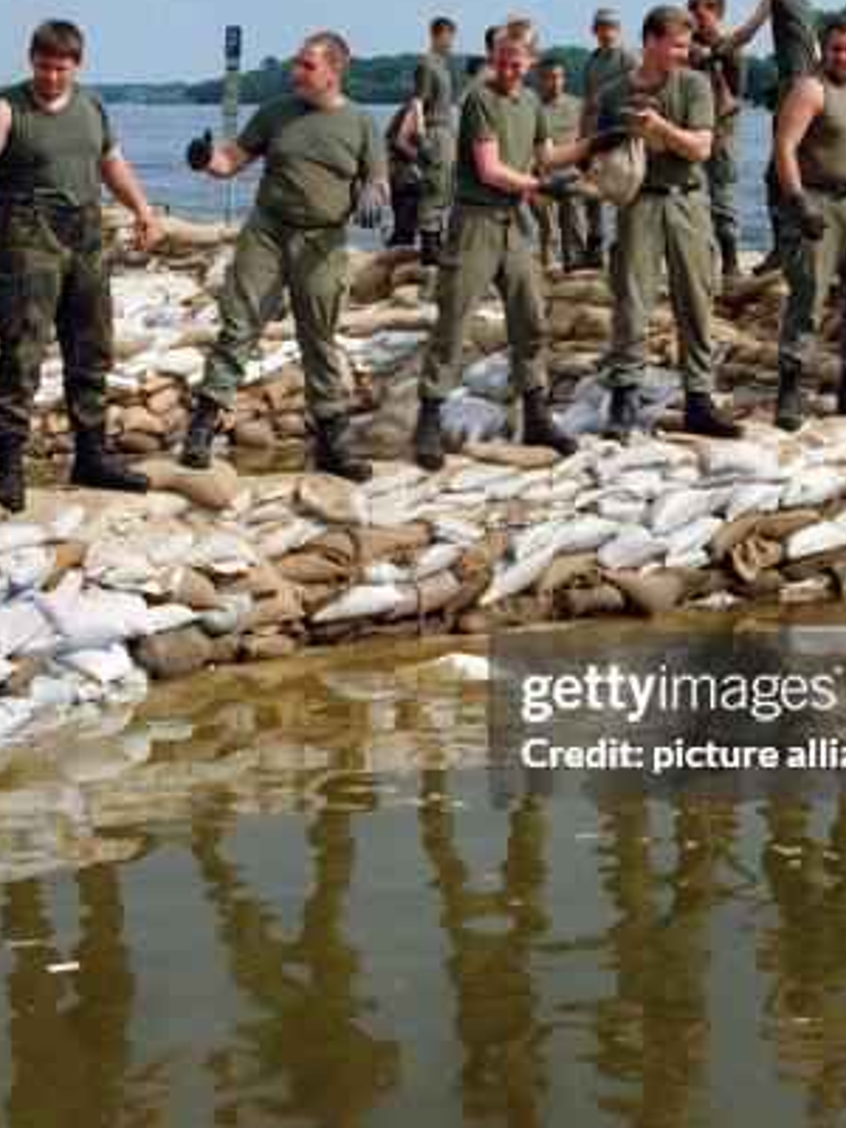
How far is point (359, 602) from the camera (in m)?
8.297
